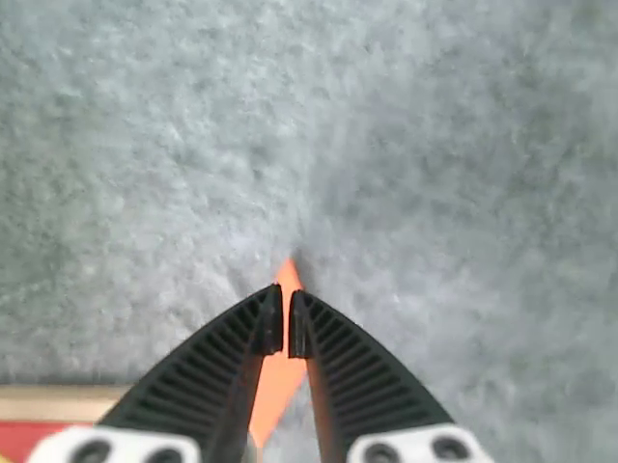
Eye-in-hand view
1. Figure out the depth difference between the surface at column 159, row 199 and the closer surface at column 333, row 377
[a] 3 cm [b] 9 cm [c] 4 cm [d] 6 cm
d
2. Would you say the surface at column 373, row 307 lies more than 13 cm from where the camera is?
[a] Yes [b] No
a
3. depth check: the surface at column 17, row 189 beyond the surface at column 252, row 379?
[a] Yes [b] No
a
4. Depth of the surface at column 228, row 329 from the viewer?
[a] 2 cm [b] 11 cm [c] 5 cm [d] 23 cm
b
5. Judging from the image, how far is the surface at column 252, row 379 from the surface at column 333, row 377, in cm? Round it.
2 cm
